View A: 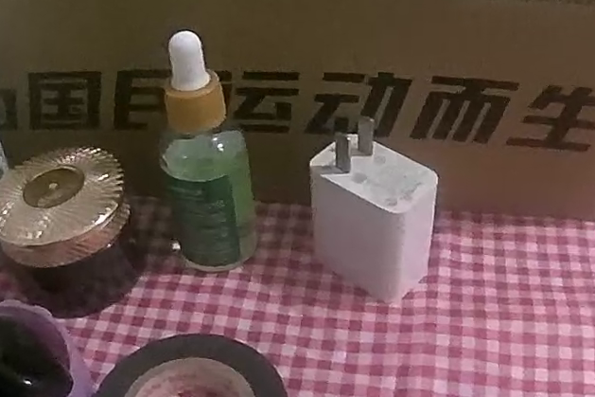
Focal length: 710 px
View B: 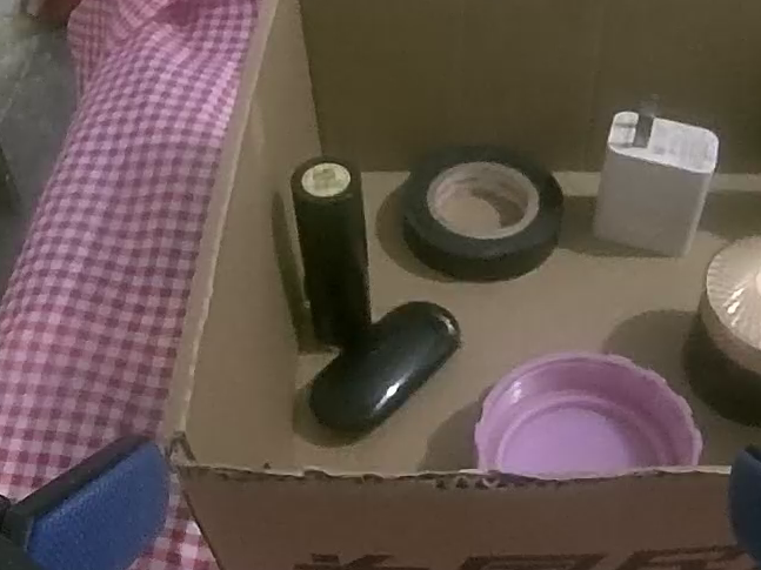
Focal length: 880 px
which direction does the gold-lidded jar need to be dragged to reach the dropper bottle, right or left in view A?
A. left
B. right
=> B
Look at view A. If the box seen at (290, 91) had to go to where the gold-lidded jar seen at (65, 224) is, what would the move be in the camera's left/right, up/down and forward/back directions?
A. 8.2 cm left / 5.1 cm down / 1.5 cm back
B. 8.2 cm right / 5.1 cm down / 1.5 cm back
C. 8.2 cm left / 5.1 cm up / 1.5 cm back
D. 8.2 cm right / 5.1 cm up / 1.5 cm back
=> A
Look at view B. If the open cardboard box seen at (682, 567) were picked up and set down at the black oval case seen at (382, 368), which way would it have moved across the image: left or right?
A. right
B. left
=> B
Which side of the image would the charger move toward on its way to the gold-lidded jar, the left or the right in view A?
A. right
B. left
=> B
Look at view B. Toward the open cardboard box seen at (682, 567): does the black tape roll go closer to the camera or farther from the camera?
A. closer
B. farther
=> A
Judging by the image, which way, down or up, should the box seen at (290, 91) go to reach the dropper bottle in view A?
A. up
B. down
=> B
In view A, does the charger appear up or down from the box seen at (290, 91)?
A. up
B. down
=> B
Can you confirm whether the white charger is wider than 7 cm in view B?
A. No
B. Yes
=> A
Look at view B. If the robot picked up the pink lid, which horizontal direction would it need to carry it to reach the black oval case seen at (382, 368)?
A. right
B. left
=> B
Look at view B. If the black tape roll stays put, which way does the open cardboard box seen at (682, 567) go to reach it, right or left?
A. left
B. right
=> A
